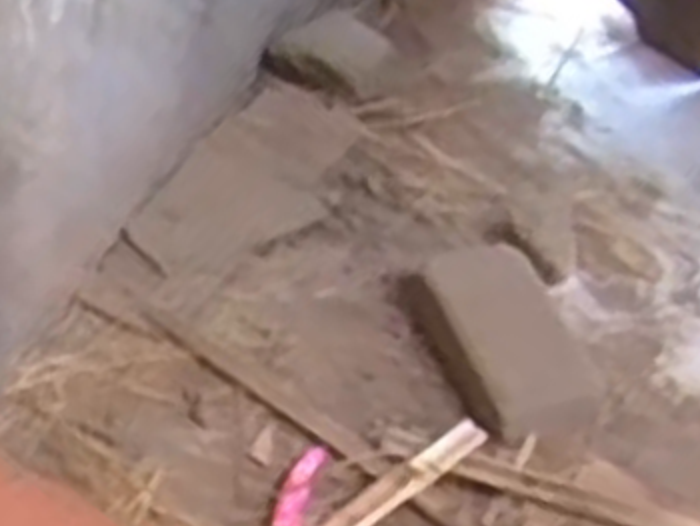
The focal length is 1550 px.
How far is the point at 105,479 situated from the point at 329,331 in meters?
0.261

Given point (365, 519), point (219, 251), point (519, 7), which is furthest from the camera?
point (519, 7)

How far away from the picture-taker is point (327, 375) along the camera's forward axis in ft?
4.545

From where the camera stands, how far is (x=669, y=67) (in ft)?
5.759

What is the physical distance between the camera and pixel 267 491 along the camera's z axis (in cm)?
126.5

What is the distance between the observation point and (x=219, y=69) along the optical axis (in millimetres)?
1610

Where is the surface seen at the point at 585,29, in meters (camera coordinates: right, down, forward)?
(0.276, -0.274, 1.827)

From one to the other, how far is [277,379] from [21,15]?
0.385 meters

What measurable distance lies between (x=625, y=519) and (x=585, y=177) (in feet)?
1.553

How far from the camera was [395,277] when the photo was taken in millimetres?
1454

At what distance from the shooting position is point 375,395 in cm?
136.9

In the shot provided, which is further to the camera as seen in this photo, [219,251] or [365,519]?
[219,251]

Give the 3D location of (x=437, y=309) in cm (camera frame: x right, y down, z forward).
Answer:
(7.8, 4.1, 138.3)

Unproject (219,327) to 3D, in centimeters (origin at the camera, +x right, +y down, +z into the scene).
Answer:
(-11.9, 5.8, 141.2)

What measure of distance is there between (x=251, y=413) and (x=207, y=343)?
9.5 cm

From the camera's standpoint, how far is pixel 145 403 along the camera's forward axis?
1.345m

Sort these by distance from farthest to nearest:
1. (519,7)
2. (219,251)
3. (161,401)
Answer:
(519,7)
(219,251)
(161,401)

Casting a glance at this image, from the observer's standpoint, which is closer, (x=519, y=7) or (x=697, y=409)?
(x=697, y=409)

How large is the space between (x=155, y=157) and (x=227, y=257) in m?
0.130

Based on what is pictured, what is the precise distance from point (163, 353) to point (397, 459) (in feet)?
0.802

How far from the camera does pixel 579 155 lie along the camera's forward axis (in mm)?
1639

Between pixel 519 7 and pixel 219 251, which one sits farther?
pixel 519 7

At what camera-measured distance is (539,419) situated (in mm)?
1321
